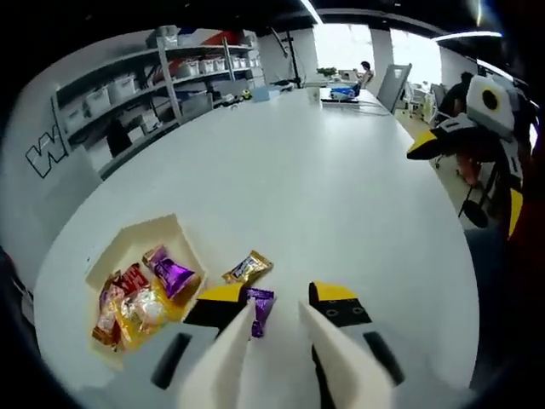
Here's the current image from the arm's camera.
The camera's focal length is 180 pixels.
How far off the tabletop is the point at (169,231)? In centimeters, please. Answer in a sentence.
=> The point at (169,231) is 2.1 cm above the tabletop.
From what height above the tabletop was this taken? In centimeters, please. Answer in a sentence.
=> The lens's height over the tabletop is 15.6 cm.
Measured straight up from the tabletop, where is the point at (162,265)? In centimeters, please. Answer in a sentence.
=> The point at (162,265) is 2.7 cm above the tabletop.
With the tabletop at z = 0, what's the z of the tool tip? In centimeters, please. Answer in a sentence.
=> To bring its tips level with the tabletop, the hand must descend 3.9 cm.
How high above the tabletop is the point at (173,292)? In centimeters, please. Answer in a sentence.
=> The point at (173,292) is 2.2 cm above the tabletop.
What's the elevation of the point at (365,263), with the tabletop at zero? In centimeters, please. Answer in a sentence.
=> Relative to the tabletop, the height of the point at (365,263) is 0.0 cm.
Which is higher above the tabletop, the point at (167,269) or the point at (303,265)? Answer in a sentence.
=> Of the point at (167,269) and the point at (303,265), the point at (167,269) is higher.
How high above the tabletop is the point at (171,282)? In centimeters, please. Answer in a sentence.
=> Measured up from the tabletop, the point at (171,282) is at 2.4 cm.
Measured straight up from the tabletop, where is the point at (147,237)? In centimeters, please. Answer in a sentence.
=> The point at (147,237) is 1.6 cm above the tabletop.
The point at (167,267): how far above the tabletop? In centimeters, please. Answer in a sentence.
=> Measured up from the tabletop, the point at (167,267) is at 2.6 cm.
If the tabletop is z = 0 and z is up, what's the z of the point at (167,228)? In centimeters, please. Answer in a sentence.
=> The point at (167,228) is 2.4 cm above the tabletop.
